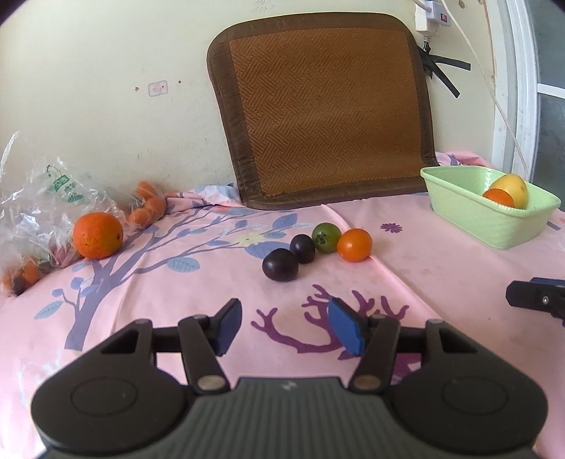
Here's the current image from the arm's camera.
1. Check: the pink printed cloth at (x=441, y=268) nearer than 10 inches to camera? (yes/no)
yes
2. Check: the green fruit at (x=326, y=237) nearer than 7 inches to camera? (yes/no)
no
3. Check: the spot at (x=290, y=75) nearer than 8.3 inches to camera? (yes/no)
no
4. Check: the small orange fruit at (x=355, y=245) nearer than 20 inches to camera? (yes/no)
yes
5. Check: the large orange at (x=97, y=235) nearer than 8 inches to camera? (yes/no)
no
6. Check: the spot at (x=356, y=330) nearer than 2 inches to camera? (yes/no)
no
